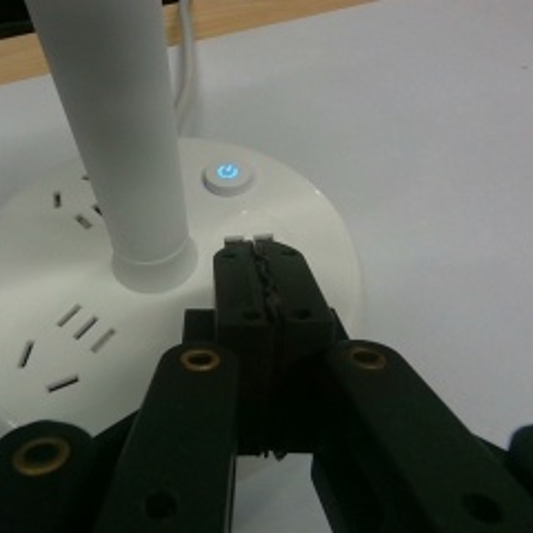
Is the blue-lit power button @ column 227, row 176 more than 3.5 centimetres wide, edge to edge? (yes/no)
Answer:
no
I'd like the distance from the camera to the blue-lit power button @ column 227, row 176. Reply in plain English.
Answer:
16 centimetres or so.
